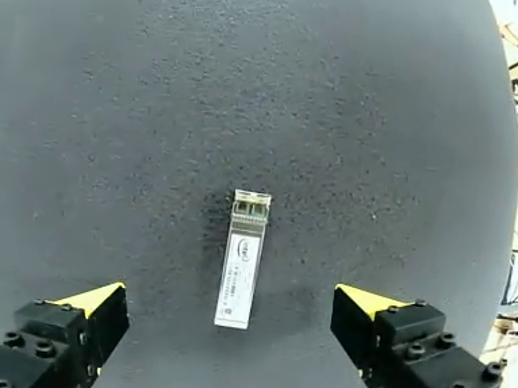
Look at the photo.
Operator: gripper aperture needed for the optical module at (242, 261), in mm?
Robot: Approx. 14mm.
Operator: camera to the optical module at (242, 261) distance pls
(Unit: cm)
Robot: Approx. 10.8cm.
